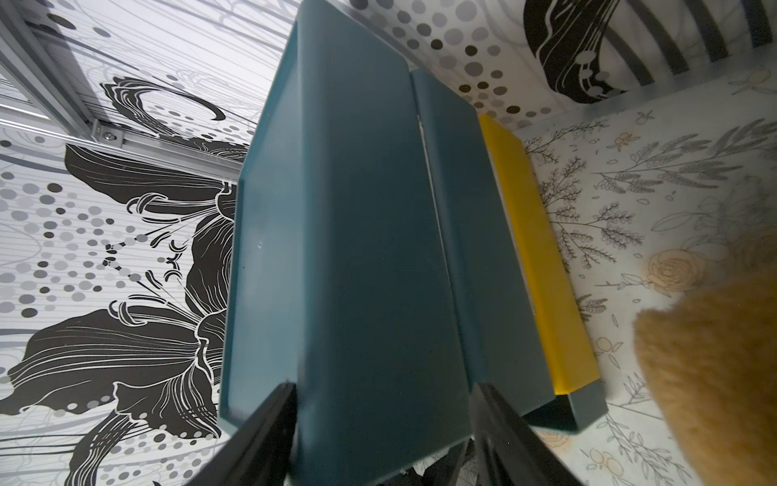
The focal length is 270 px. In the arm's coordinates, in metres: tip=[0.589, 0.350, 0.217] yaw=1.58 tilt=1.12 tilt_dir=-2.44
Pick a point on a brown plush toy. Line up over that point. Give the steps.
Brown plush toy: pixel (705, 345)
Spot straight below the gripper: (386, 398)
Offset right in the image ≈ 0.072 m
Offset up in the image ≈ 0.017 m
Image right, in the arm's axes = (cos(yaw), sin(yaw)) = (cos(1.58), sin(1.58)) = (-0.009, 1.000)
Image up, in the arm's axes = (-sin(yaw), cos(yaw)) = (-1.000, -0.009)
Move = offset right · image right + offset up · image up = 0.072 · (-0.009, 1.000) + 0.017 · (-1.000, -0.009) = (-0.018, 0.072) m
New position = tip + move = (0.589, 0.350) + (-0.018, 0.072) = (0.571, 0.422) m
Length of the move = √((-0.018)² + 0.072²) = 0.074 m
Lined up before moving (within 0.02 m)? 0.074 ≥ 0.02, so no
